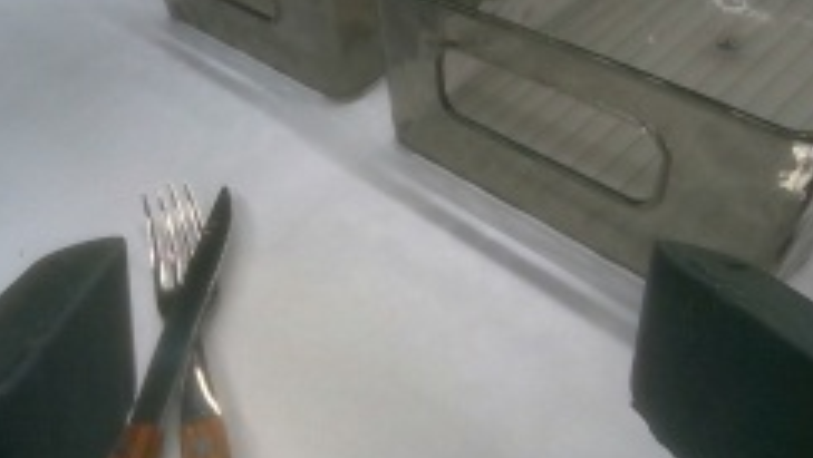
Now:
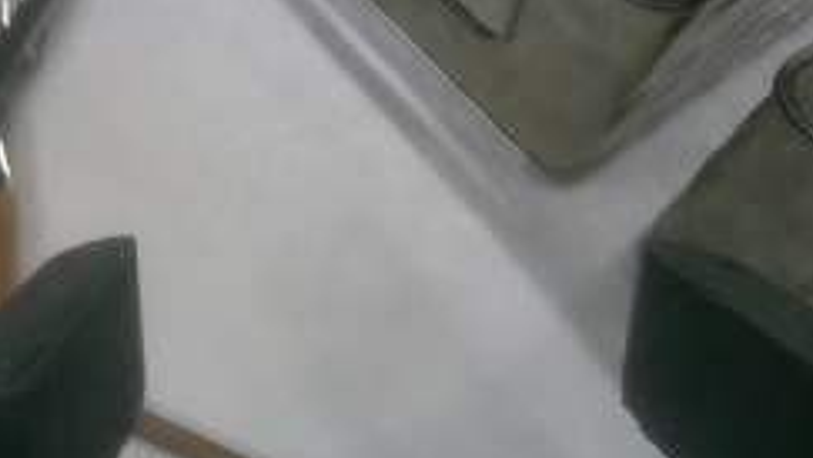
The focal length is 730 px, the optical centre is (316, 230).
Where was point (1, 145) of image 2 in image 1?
[202, 379]
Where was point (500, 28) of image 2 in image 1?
[648, 194]
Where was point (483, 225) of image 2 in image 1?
hidden
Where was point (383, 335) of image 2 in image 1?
out of view
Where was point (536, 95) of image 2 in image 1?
[697, 246]
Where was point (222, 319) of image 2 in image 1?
out of view
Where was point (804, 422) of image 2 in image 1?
on the gripper
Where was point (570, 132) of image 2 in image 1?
hidden
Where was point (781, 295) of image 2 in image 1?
on the gripper
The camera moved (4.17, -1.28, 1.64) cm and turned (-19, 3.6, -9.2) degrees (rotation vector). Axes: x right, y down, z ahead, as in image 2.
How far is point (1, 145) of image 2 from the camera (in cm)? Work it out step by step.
Same point in image 1: (202, 379)
Lens distortion: small
Corrected for the turn = (202, 379) rotated by (19, -3.6, 9.2) degrees = (152, 112)
Shift in x = 152 - 1 = 151 px
Pixels from centre = 152 - 316 = -164 px
Depth = (focal length * move right - pixels from centre * move ahead) / shift = (730 * 4.17 - (-164) * 1.64) / 151 = (3044.1 - (-268.96)) / 151 = 3313.06 / 151 = 21.9 cm
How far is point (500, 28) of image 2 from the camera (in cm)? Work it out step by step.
Same point in image 1: (648, 194)
Lens distortion: small
Corrected for the turn = (648, 194) rotated by (19, -3.6, 9.2) degrees = (634, -3)
Shift in x = 634 - 500 = 134 px
Pixels from centre = 634 - 316 = 318 px
Depth = (focal length * move right - pixels from centre * move ahead) / shift = (730 * 4.17 - 318 * 1.64) / 134 = (3044.1 - 521.52) / 134 = 2522.58 / 134 = 18.8 cm
